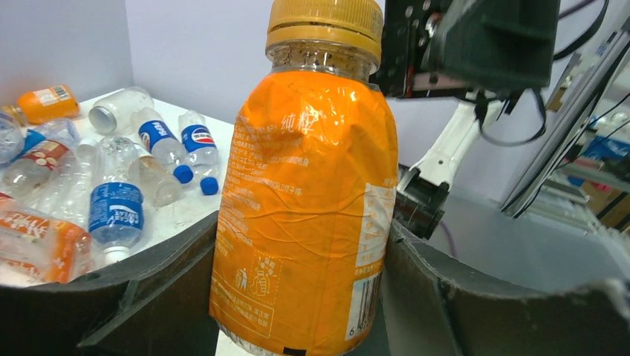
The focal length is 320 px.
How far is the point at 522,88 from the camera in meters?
0.145

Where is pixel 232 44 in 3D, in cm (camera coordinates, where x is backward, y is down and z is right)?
(-76.1, -32.9, -19.3)

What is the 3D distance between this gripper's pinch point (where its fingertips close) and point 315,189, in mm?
67

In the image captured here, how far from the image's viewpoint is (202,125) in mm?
664

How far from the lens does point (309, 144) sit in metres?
0.084

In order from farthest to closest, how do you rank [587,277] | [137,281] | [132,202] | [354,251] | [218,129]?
[218,129] > [587,277] > [132,202] > [354,251] > [137,281]

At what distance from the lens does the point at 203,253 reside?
0.336 feet

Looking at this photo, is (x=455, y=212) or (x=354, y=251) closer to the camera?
(x=354, y=251)

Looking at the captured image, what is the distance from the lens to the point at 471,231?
0.646 meters

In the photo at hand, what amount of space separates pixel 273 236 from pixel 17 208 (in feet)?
1.528

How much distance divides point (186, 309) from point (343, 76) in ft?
0.268

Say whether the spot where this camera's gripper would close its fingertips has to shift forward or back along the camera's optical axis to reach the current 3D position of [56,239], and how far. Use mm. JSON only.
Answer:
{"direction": "forward", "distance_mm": 211}

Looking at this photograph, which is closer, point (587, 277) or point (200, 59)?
point (587, 277)

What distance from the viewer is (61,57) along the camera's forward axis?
68.2cm

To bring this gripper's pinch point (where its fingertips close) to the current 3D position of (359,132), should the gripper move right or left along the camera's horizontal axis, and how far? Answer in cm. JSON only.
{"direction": "right", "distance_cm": 1.8}

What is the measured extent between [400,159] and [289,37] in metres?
0.733

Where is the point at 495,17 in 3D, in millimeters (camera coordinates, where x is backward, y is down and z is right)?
(-132, -69, 76)

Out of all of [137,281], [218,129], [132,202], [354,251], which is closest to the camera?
[137,281]

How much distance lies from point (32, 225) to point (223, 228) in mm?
400

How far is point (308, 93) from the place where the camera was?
89 millimetres

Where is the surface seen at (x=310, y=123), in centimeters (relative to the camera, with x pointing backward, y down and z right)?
(-8.5, -1.5, -0.1)

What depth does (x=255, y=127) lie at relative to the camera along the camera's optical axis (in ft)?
0.301

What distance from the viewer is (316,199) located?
8.5 cm

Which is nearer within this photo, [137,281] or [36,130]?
[137,281]

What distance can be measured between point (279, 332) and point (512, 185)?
0.782 metres

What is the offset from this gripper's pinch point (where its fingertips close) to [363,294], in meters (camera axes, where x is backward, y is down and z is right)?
(0.055, 0.016, 0.020)
